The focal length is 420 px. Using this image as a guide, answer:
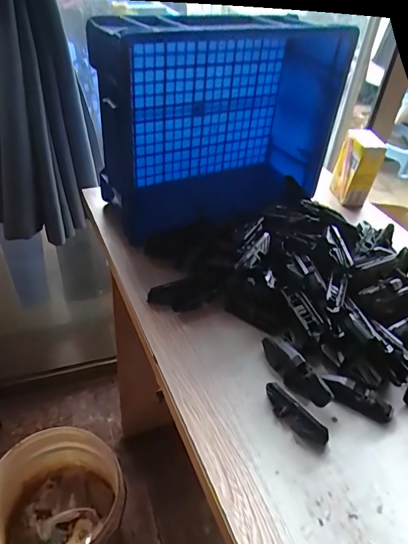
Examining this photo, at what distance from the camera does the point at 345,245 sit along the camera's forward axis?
52.0 cm

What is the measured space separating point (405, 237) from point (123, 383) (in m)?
0.751

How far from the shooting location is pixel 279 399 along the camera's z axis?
40.7cm

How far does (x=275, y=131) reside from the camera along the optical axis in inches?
29.50

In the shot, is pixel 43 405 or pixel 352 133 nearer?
pixel 352 133

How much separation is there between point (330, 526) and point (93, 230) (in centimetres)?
97.2

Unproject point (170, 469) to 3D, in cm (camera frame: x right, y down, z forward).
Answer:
(-8.5, 49.9, 106.2)

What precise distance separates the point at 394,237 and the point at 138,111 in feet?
1.317

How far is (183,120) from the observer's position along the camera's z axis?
2.159 ft

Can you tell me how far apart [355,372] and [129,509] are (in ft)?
2.825

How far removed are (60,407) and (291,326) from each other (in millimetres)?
940

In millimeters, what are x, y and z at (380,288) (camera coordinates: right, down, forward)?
(203, 19, 483)

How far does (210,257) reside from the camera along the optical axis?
1.736 ft

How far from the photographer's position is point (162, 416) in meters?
1.079

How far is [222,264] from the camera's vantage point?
52.0 cm

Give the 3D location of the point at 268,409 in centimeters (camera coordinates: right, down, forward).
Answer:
(6.3, 13.5, 41.2)

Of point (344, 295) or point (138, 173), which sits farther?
point (138, 173)

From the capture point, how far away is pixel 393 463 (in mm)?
383

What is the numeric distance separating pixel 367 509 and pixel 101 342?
116.8 centimetres

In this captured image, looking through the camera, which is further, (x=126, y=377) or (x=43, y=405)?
(x=43, y=405)

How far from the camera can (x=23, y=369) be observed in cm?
138.8

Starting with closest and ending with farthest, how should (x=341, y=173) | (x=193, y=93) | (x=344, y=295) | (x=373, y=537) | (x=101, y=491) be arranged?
(x=373, y=537) < (x=344, y=295) < (x=193, y=93) < (x=341, y=173) < (x=101, y=491)

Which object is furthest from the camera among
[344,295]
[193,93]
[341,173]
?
[341,173]
